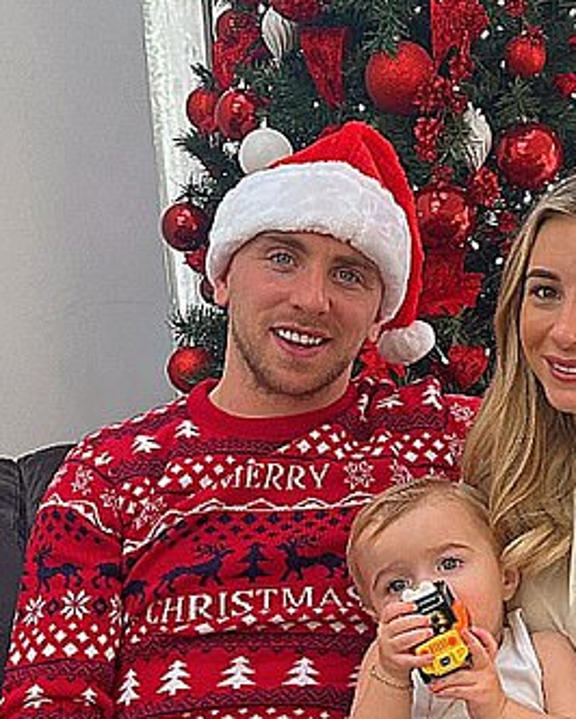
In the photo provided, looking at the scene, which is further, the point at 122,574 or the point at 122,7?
the point at 122,7

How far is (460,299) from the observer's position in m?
2.30

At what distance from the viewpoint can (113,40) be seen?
302cm

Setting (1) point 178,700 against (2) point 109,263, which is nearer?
(1) point 178,700

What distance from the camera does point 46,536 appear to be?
166cm

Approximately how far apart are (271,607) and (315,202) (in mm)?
455

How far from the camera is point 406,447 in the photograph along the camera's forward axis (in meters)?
1.71

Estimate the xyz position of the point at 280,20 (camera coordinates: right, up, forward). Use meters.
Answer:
(-0.01, 0.53, 2.38)

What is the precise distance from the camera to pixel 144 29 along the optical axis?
312cm

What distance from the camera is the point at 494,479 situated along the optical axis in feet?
5.01

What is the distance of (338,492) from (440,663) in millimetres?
366

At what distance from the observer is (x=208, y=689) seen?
5.16 feet

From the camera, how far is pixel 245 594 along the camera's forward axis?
5.29ft

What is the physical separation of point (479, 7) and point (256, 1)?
392mm

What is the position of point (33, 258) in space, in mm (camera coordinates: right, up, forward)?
(-468, 186, 2866)

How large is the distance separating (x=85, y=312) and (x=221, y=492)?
1.38 m

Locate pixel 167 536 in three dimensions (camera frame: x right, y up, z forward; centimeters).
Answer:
(-13, -19, 166)

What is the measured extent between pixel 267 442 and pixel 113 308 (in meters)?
1.42

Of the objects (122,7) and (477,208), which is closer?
(477,208)

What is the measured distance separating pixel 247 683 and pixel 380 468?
0.92ft

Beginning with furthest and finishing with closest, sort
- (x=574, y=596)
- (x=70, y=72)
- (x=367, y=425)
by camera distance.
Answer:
(x=70, y=72) → (x=367, y=425) → (x=574, y=596)

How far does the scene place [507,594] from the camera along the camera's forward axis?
1488 millimetres

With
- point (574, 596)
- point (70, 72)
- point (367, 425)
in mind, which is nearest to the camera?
point (574, 596)
